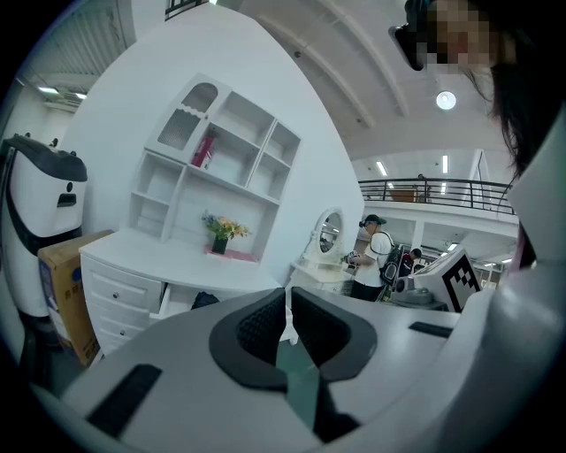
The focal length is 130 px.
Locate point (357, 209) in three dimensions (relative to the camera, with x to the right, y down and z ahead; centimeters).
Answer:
(136.7, -30.7, 234.1)

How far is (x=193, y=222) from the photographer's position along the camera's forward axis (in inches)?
36.32

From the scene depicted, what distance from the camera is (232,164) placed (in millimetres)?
1030

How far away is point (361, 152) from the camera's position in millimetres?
4867

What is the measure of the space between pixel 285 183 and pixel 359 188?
1891 millimetres

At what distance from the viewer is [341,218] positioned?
1914 mm

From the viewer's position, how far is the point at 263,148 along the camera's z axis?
0.916m

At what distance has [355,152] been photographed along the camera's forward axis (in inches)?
197.31

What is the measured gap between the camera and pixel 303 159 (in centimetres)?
144.9

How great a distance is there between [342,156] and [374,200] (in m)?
3.449

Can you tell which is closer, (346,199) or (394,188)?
(346,199)

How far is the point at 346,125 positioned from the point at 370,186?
266.8 centimetres

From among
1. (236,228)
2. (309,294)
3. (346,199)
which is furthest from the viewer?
(346,199)

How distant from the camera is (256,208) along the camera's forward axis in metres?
1.206

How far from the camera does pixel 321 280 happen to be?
125.4 cm

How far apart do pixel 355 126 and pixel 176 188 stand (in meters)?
6.224

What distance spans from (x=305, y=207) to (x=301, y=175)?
0.375 meters

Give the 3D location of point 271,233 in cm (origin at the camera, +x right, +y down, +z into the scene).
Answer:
(-10.9, 6.2, 107.2)

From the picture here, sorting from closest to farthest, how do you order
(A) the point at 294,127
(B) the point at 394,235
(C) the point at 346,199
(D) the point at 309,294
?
(D) the point at 309,294
(A) the point at 294,127
(C) the point at 346,199
(B) the point at 394,235

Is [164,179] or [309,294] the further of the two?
[164,179]

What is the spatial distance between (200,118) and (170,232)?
812 mm

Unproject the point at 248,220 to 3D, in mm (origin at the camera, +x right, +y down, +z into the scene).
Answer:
(-338, -43, 1179)

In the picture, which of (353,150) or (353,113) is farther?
(353,150)
